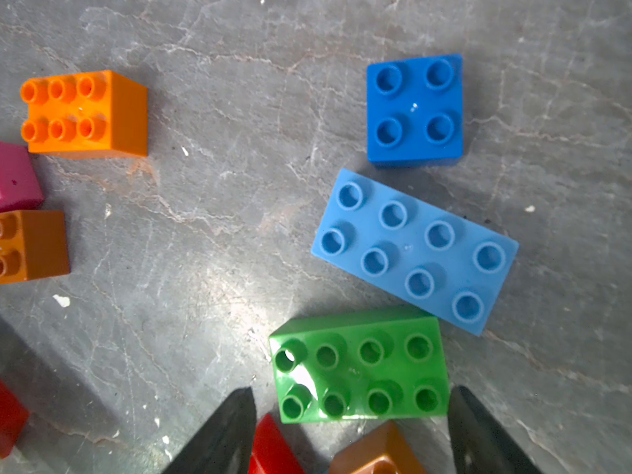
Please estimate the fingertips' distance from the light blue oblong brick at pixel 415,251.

Estimated at 1.9 inches.

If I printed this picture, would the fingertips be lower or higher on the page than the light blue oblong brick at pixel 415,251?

In the picture, the fingertips appear lower than the light blue oblong brick at pixel 415,251.

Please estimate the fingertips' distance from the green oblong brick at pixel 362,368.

Estimated at 0.6 inches.

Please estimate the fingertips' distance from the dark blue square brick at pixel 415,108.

Estimated at 3.5 inches.

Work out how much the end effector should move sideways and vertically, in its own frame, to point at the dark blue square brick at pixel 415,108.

Move the gripper 0.8 inches right and 2.9 inches up.

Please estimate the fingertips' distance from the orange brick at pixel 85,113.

Estimated at 6.2 inches.

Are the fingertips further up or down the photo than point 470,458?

In the photo, the fingertips appear further up.

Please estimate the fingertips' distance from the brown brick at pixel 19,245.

Estimated at 6.7 inches.

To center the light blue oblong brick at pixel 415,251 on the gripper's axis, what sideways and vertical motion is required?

Go 0.8 inches right and 1.3 inches up.

